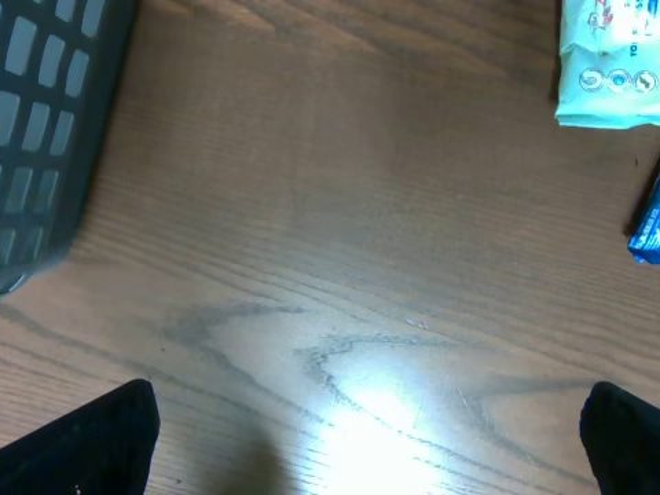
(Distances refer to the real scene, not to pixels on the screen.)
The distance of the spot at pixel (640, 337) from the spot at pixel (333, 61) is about 28.1 centimeters.
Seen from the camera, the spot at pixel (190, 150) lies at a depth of 31.7 centimeters.
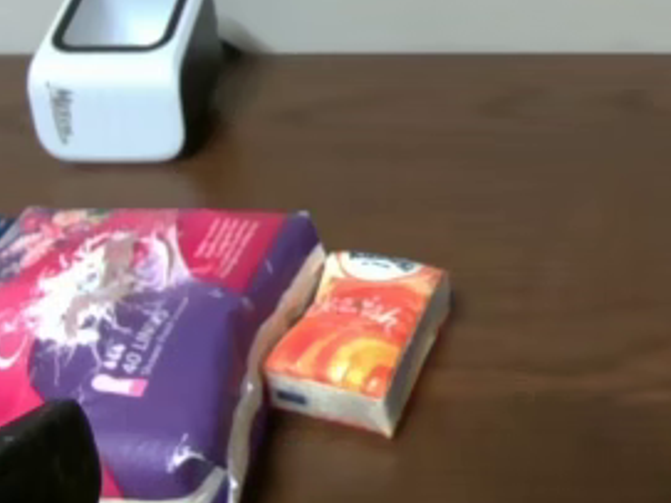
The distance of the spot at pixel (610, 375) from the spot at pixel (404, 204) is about 15.5 centimeters.
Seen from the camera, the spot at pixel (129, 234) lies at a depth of 33.3 centimeters.
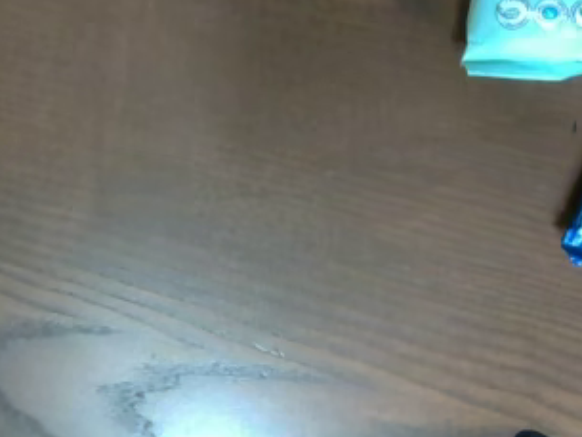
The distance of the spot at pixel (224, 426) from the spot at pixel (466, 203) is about 16.2 centimeters.
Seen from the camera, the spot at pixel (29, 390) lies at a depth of 29.4 centimeters.
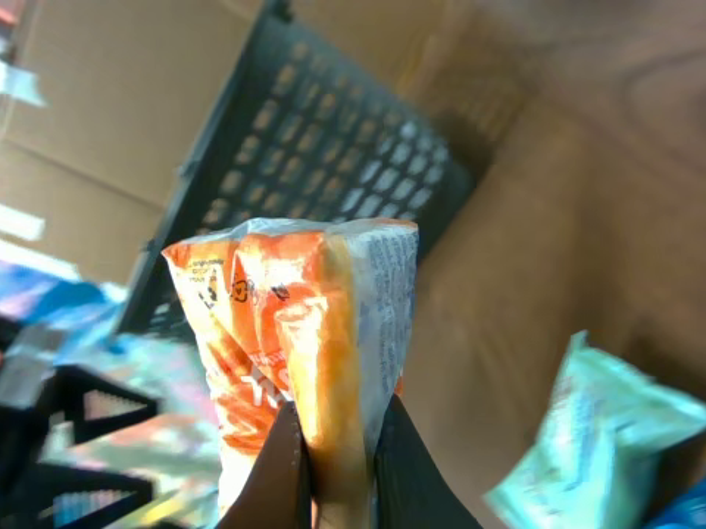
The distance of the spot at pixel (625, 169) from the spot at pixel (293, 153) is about 27.9 centimeters.
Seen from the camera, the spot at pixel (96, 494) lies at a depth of 28.9 centimeters.
